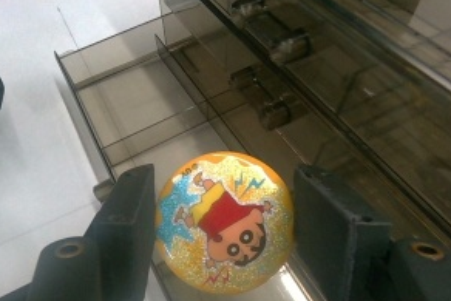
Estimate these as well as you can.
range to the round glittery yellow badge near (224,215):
8.6 centimetres
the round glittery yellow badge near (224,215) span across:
3.5 centimetres
